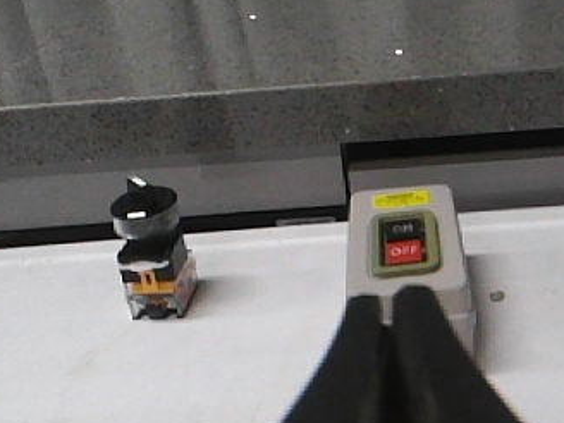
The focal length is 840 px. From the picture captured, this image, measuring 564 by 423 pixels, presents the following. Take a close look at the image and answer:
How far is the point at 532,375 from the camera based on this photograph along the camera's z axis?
39.5cm

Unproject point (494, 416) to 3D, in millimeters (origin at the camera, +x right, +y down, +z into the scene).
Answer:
(20, 19, 81)

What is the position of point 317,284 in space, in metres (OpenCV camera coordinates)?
(0.020, 0.041, 0.490)

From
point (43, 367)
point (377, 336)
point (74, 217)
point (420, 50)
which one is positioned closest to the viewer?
point (377, 336)

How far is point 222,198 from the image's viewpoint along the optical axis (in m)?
0.562

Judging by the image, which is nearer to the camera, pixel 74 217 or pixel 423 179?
pixel 423 179

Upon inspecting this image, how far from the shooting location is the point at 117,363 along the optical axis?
0.455 metres

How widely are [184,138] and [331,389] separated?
44.4 cm

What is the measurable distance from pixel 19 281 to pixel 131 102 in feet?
0.416

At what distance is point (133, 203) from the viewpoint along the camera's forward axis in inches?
18.23

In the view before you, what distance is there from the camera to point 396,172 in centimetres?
53.6

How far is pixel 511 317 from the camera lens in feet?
1.430

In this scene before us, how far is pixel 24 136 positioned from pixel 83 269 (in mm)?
88

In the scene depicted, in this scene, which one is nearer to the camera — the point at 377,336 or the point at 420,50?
the point at 377,336

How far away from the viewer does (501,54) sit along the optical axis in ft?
1.652

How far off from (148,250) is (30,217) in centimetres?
15.0

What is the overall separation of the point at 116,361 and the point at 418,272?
0.166m

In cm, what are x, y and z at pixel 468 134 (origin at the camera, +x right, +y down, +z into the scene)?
(11.9, -4.8, 53.3)

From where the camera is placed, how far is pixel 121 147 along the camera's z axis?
1.742 ft

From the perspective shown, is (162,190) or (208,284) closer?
(162,190)

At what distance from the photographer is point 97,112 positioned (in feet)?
1.712

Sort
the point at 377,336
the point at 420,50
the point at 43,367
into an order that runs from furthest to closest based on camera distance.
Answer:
the point at 420,50 > the point at 43,367 > the point at 377,336
